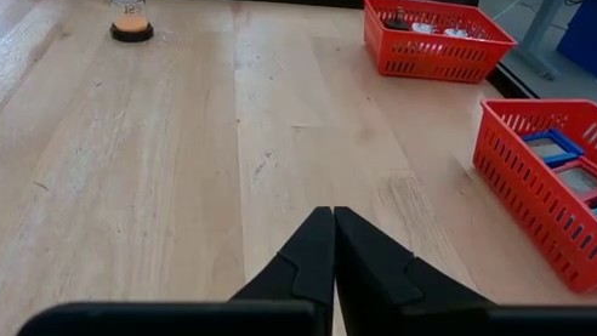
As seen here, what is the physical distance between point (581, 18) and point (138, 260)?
3285mm

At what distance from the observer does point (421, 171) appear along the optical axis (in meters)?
0.327

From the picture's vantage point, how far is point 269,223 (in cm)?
26.4

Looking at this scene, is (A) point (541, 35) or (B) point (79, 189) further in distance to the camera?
(A) point (541, 35)

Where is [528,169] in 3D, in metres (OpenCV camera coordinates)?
(0.157, 0.001, 0.270)

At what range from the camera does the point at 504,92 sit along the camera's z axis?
1.463ft

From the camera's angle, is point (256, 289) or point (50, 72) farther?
point (50, 72)

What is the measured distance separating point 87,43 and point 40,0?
0.138 meters

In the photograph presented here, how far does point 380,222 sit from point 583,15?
315.4 centimetres

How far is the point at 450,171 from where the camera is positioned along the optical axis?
332mm

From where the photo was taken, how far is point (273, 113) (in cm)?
36.0

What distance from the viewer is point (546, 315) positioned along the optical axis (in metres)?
0.036

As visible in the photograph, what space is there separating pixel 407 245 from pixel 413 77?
24.8 centimetres

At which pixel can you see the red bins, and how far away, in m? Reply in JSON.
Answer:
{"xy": [432, 36], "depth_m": 0.410}

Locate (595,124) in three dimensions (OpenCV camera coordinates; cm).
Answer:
(24.8, -3.7, 33.0)

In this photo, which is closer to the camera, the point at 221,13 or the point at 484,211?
the point at 484,211

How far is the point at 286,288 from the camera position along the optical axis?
2.47 inches

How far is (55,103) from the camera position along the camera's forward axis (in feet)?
1.076
